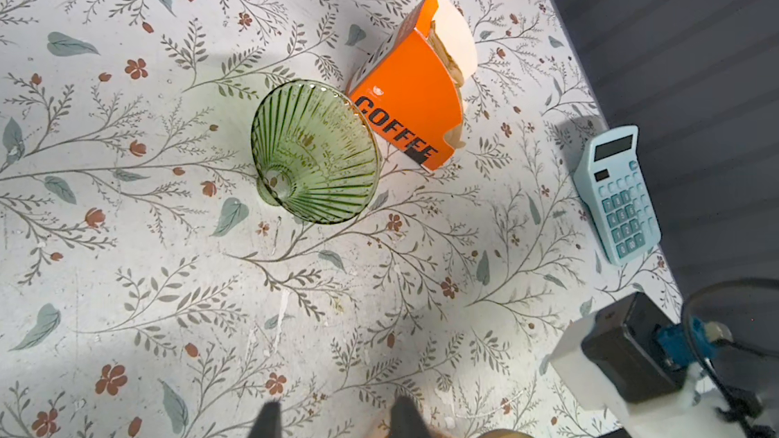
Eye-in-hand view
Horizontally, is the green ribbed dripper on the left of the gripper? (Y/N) Y
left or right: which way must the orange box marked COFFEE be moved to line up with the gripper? Left
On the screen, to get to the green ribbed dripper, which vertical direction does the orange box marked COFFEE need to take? Down
